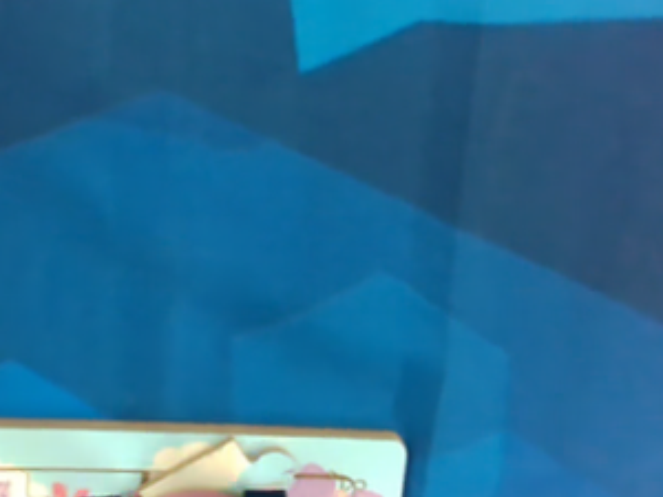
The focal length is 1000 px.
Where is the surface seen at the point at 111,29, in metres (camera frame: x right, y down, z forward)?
(-0.053, -0.053, 0.238)

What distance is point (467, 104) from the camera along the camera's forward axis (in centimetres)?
26.1

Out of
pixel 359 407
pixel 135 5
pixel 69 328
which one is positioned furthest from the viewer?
pixel 359 407

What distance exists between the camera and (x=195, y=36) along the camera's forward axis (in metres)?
0.242

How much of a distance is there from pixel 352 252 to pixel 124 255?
6.0 centimetres

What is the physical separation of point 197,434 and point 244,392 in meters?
0.017

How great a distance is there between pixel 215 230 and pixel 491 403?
94 millimetres

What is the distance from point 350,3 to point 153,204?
0.229ft

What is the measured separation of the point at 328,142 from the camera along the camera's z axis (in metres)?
0.257

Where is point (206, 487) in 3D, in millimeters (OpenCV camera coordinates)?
(-35, 67, 279)

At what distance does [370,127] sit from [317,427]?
0.283 ft

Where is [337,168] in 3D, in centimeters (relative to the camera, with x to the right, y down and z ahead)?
(0.1, -2.0, 26.0)

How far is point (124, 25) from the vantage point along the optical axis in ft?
0.780

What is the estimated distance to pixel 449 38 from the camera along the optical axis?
254mm

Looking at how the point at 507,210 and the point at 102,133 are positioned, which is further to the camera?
the point at 507,210

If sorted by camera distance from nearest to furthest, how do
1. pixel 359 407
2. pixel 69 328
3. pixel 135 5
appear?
1. pixel 135 5
2. pixel 69 328
3. pixel 359 407

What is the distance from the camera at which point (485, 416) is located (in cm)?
29.1

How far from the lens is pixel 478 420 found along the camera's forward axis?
0.291m

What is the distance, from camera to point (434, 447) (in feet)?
0.955

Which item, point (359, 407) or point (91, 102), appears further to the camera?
point (359, 407)

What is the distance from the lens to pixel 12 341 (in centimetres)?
25.8

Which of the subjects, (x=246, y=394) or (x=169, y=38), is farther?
(x=246, y=394)

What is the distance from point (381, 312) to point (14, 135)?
10.8cm
